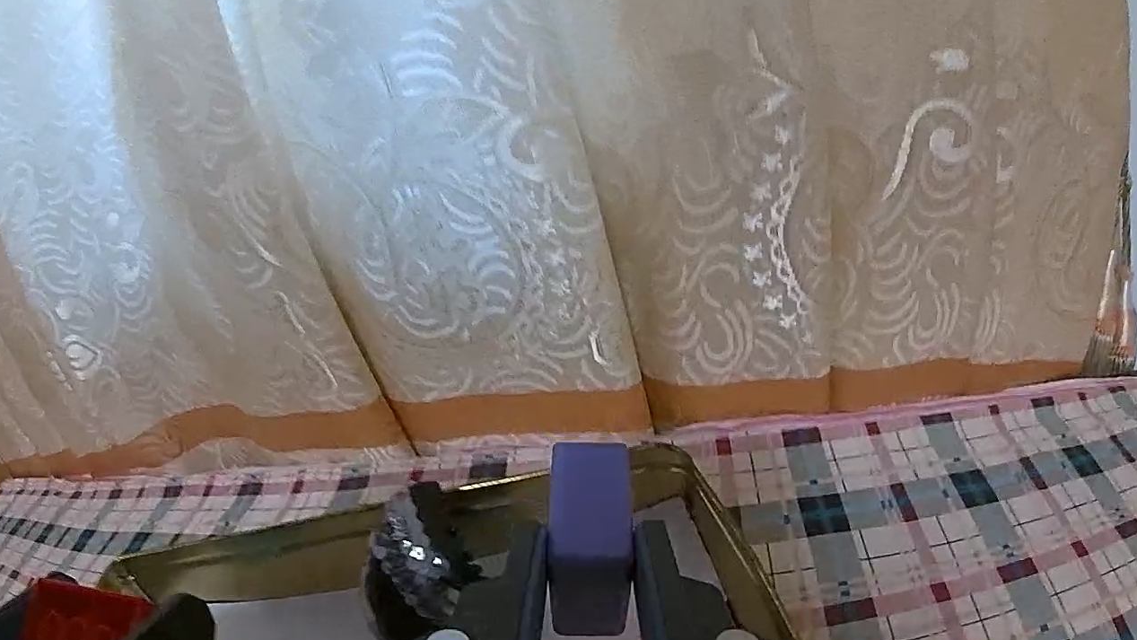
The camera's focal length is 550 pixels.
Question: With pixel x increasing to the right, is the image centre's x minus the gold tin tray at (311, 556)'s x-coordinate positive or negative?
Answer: Positive

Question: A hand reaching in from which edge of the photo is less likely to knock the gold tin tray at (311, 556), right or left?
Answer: Right

